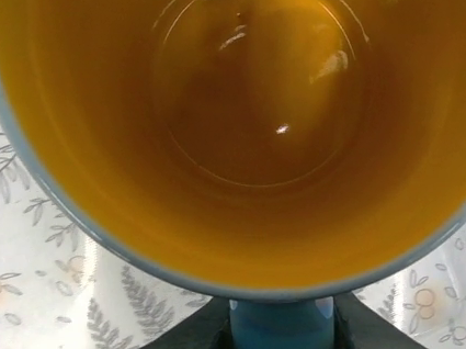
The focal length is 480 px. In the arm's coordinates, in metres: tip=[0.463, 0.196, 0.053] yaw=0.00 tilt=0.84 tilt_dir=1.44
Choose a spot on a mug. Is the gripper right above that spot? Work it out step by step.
Mug: at (265, 100)
Where the gripper would land: (285, 273)
Gap right in the picture ≈ -0.006 m
Gap up in the picture ≈ 0.054 m
Picture right, in the arm's axes = (cos(yaw), sin(yaw)) = (cos(0.00), sin(0.00)) = (1.000, 0.000)
Picture up, in the arm's axes = (-sin(yaw), cos(yaw)) = (0.000, 1.000)
Move = gap right × picture right + gap up × picture up = -0.006 × (1.000, 0.000) + 0.054 × (0.000, 1.000) = (-0.006, 0.054) m
Target = tip + move = (0.463, 0.196) + (-0.006, 0.054) = (0.457, 0.250) m
Length of the move = √((-0.006)² + 0.054²) = 0.054 m
Lined up (within 0.02 m)? 0.054 ≥ 0.02, so no
